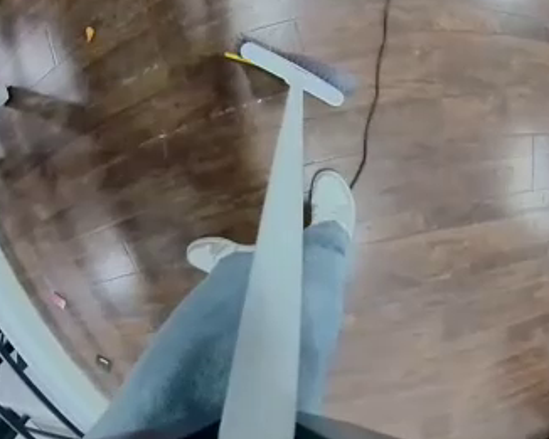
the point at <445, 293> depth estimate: 69cm.
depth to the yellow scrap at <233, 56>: 56cm.
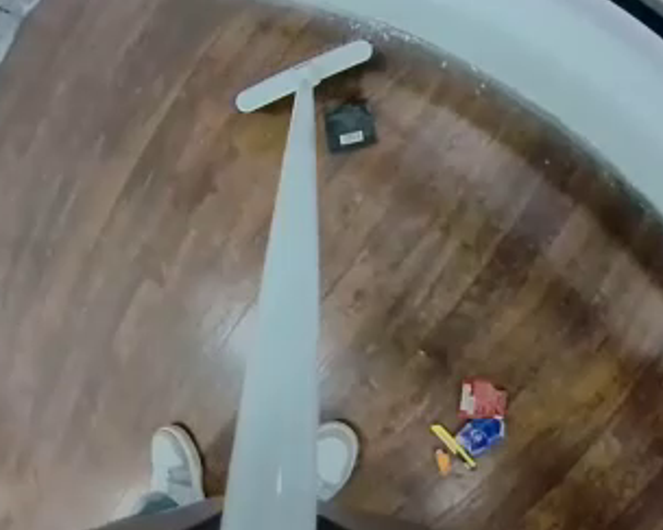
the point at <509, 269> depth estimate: 49cm.
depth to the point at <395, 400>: 50cm.
